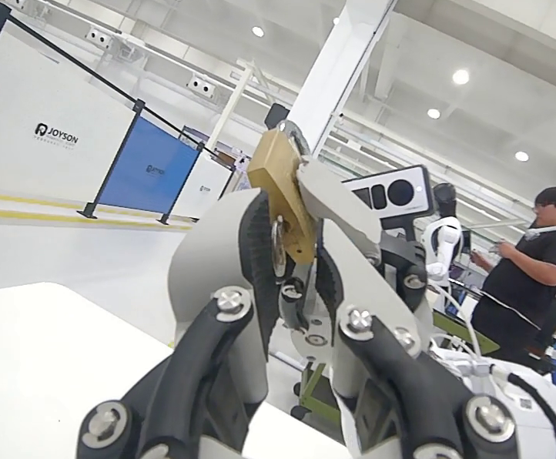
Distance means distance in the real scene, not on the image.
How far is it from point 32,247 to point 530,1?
26.048 ft

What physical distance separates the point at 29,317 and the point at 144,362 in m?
0.168

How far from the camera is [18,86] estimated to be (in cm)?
230.5

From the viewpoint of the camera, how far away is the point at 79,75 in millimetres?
2658

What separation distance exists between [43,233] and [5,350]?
2.435 meters

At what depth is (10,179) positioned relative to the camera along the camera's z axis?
261.7cm

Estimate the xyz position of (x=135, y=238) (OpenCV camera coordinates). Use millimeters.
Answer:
(-1314, 82, 3523)

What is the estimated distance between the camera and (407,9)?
6.685m

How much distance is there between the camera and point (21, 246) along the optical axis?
7.317 ft

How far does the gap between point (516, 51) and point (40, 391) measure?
8445 millimetres

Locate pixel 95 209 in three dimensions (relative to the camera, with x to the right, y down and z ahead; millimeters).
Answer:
(-1722, -194, 3635)

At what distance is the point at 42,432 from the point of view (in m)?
0.372

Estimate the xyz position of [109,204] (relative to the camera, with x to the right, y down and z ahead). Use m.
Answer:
(-1.629, -0.243, 3.717)

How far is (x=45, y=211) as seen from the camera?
2.910 meters

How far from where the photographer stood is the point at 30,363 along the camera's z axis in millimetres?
451

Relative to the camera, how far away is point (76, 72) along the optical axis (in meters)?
2.626
